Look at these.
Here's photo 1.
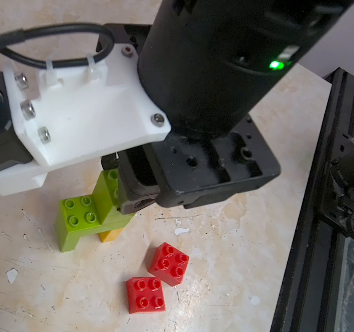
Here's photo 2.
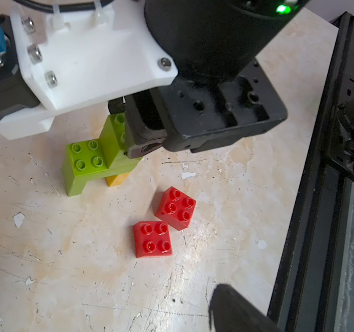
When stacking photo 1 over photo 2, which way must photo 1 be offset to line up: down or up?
up

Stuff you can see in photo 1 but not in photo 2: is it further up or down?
up

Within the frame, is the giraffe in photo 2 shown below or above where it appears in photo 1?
above

